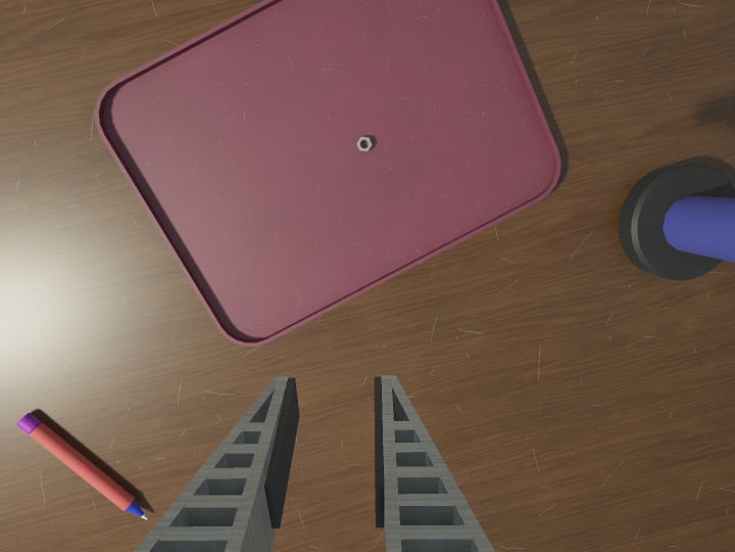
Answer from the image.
[request] How far is the marker located at x=80, y=464 from me, looking through this camera, in cm?
[reply] ~38.3 cm
[request] Is the tray located at x=293, y=164 less than 30 cm out from the lens?
[reply] no
[request] For this image, determine the depth of the nut located at x=359, y=146. Use cm.
[reply] ~35.8 cm
[request] The tray located at x=293, y=164 from the nut located at x=359, y=146, distance, in cm?
[reply] ~5.0 cm
[request] Between the marker located at x=80, y=464 and pixel x=177, y=327, what's the distance, in cm?
[reply] ~13.1 cm
